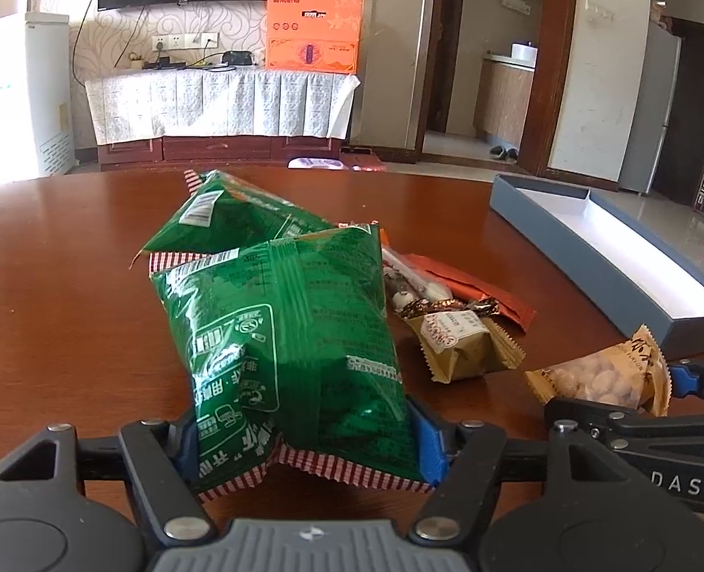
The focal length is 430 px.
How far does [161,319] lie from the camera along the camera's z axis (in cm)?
25.1

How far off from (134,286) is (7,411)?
13.4 centimetres

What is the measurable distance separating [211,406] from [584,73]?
322.4 centimetres

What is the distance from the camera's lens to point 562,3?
2111 millimetres

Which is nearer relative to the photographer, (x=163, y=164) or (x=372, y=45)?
(x=163, y=164)

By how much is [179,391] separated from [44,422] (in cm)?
7.7

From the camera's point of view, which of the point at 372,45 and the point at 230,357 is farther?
the point at 372,45

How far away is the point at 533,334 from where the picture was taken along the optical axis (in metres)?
0.289

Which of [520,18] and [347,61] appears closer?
[347,61]

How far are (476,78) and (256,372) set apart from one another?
4.118m

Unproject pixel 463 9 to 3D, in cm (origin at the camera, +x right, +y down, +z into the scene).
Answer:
(105.6, -247.6, 313.7)

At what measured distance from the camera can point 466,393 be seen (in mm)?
229

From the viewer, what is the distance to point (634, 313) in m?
0.289

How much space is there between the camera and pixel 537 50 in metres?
2.473

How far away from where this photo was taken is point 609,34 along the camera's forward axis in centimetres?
223.0

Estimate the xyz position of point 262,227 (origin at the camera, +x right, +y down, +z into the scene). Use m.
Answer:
(-0.042, -0.028, 0.195)

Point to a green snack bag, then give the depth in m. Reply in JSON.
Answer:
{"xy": [292, 333], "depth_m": 0.119}

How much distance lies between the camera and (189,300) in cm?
13.5
